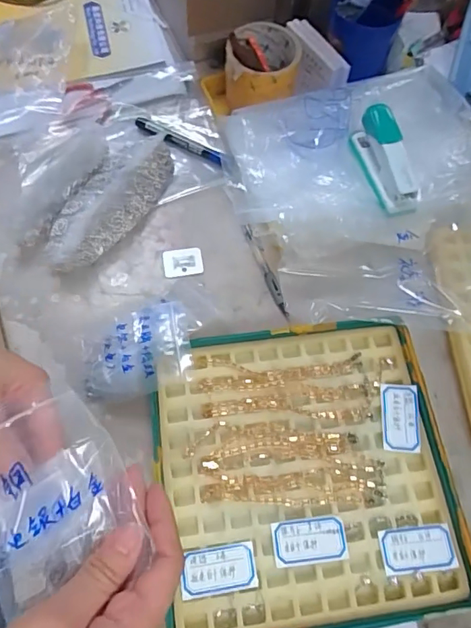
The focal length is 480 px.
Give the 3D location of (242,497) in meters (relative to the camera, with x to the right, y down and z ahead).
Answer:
(0.007, 0.169, 0.445)

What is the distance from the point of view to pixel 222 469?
0.453 meters

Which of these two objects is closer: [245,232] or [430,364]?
[430,364]

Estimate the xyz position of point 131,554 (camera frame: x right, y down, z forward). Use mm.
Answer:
(-52, 120, 240)

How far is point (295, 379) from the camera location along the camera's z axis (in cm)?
48.8

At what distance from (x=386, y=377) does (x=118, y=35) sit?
623mm

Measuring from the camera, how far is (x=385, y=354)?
50.2 centimetres

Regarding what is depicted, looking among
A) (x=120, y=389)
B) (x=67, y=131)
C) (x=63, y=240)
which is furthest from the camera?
(x=67, y=131)

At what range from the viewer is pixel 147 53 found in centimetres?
66.6

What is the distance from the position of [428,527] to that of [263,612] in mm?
165

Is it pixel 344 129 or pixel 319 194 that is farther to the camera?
pixel 344 129

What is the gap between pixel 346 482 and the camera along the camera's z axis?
45.3 centimetres

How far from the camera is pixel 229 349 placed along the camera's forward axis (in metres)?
0.502

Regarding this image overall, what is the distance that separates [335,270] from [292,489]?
0.796 feet

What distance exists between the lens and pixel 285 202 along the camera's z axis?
505mm

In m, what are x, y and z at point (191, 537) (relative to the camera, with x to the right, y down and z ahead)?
(-0.040, 0.201, 0.433)

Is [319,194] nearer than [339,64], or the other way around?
[319,194]

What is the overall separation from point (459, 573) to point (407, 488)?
0.078 m

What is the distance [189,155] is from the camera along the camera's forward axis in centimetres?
61.8

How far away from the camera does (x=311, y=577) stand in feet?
1.402

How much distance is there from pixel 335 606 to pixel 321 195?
39.0cm

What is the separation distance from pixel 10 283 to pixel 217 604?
392mm

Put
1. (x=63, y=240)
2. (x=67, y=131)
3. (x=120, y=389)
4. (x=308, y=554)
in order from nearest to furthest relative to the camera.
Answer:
1. (x=308, y=554)
2. (x=120, y=389)
3. (x=63, y=240)
4. (x=67, y=131)
